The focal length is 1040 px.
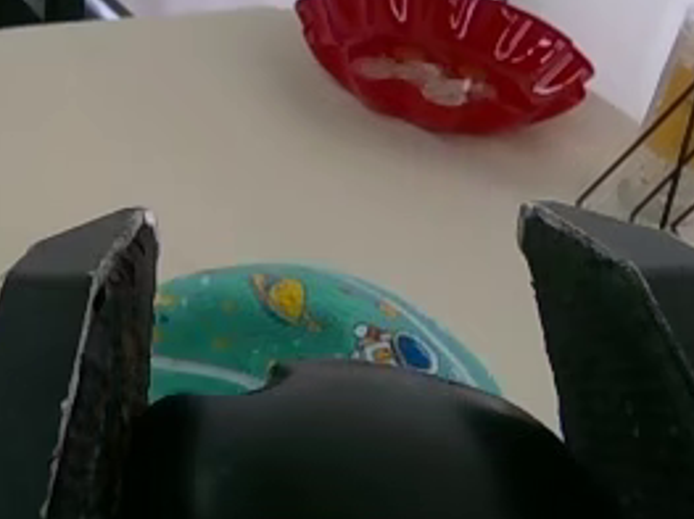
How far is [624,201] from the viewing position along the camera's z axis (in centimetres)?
73.7

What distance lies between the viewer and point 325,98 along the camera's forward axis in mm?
797

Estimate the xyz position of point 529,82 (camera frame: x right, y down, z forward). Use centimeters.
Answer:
(14.9, -14.6, 86.1)

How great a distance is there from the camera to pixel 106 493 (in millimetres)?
72

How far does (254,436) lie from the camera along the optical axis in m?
0.08

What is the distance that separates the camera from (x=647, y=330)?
0.244 feet

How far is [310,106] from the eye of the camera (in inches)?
30.89

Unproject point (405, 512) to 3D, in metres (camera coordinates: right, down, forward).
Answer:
(0.004, 0.017, 0.073)

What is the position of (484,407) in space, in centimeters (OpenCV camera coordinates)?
(1.1, 1.2, 8.5)

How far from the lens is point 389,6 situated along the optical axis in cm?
92.0

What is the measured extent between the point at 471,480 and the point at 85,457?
28mm

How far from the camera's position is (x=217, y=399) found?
0.08 meters

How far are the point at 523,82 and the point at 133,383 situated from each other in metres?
0.81

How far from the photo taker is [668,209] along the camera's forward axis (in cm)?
71.0

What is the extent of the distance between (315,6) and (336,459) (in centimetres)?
81.4
